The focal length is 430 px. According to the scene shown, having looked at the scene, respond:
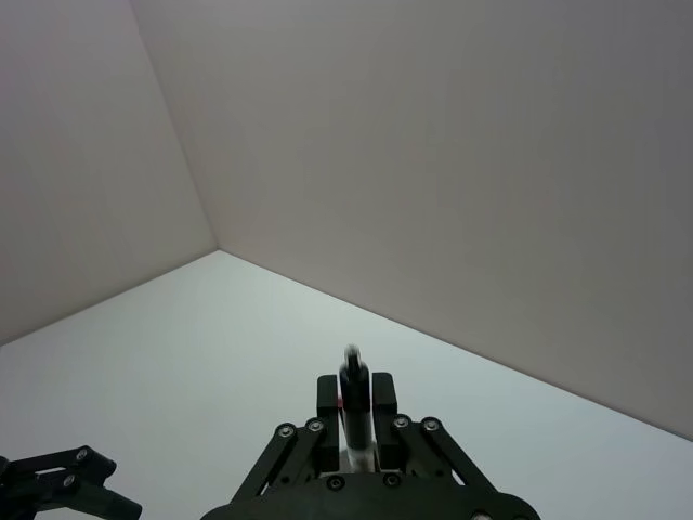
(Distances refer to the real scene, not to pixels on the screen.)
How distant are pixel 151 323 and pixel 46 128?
0.374m

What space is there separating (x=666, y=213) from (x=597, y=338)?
129 millimetres

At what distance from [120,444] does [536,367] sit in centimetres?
47.3

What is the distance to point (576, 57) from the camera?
28.8 centimetres

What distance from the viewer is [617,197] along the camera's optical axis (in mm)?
307

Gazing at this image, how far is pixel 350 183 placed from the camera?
1.740ft

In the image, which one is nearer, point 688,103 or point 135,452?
point 688,103

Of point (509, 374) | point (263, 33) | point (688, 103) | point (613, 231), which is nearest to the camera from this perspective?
point (688, 103)

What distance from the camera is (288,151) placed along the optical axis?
595mm

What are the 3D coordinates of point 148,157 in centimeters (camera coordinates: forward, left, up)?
(82.1, 37.6, 19.9)

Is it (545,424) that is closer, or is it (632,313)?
(632,313)

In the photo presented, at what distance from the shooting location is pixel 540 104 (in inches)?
12.56

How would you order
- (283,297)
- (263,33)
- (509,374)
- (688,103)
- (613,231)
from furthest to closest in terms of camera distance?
(283,297)
(263,33)
(509,374)
(613,231)
(688,103)

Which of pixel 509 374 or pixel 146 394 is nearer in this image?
pixel 509 374

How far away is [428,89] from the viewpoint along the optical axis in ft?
1.274

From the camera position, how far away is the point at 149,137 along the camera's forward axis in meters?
0.814

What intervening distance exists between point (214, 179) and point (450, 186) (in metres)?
0.549

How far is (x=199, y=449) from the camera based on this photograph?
45.6cm

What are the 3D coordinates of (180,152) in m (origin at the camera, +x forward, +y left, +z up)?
(0.855, 0.328, 0.218)

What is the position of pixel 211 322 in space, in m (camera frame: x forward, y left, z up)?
(0.673, 0.208, -0.097)

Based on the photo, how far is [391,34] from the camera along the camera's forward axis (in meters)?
0.391

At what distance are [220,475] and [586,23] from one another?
484 millimetres
